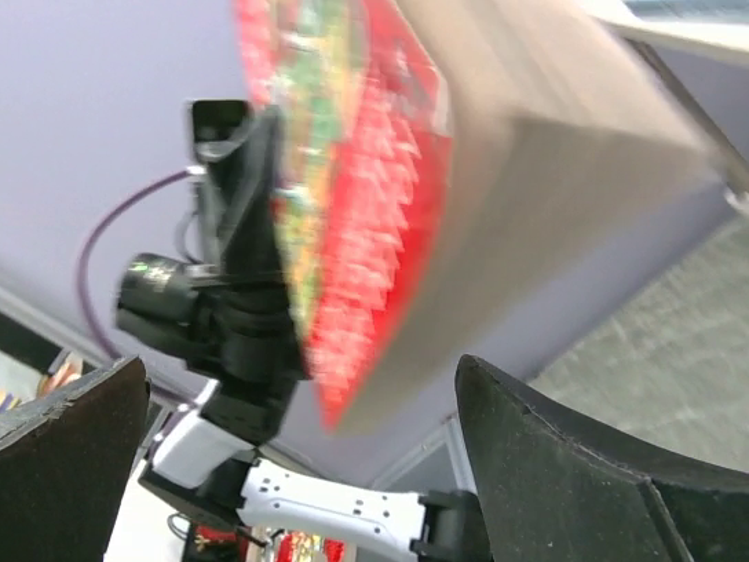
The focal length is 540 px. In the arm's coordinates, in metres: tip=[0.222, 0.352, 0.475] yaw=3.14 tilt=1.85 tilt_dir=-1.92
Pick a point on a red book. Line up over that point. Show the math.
Red book: pixel (377, 207)
Going straight down, the gripper lands at: (343, 398)
Offset right in the picture ≈ 0.050 m
Offset up in the picture ≈ -0.015 m (measured in the arm's xy plane; from this camera angle, the point appears above the landing spot)
Picture right, in the arm's axes = (cos(yaw), sin(yaw)) = (cos(3.14), sin(3.14)) = (-1.000, 0.002)
Picture up, in the arm's axes = (-sin(yaw), cos(yaw)) = (-0.002, -1.000)
Move = offset right × picture right + offset up × picture up = 0.050 × (-1.000, 0.002) + (-0.015) × (-0.002, -1.000) = (-0.050, 0.015) m
Goal = tip + move = (0.222, 0.352) + (-0.050, 0.015) = (0.172, 0.367) m
Distance to move = √((-0.050)² + 0.015²) = 0.052 m
Lined up before the move (within 0.02 m)? 0.052 ≥ 0.02, so no
